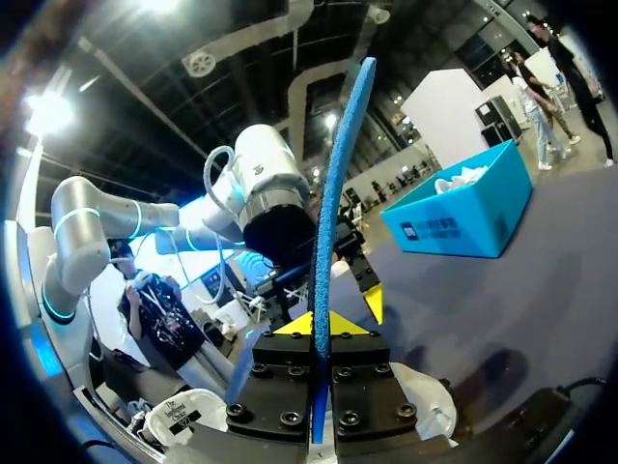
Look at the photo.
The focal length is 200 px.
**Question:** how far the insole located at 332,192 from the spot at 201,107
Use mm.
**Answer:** 5581

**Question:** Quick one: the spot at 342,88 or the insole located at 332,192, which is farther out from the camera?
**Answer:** spot at 342,88

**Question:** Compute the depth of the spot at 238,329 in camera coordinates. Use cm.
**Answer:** 375

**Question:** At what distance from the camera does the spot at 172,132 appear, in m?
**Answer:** 3.57

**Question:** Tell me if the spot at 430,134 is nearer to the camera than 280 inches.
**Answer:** Yes.

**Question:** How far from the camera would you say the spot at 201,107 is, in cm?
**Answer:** 358

